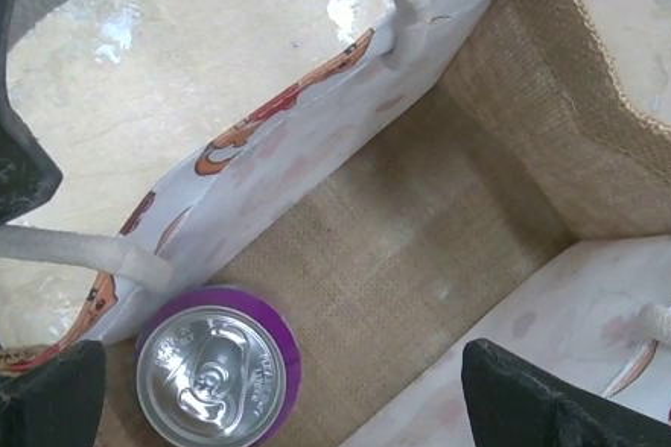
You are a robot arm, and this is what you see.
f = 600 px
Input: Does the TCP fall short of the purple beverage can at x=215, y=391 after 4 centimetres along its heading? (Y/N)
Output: N
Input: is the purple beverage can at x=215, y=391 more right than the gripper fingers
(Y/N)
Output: N
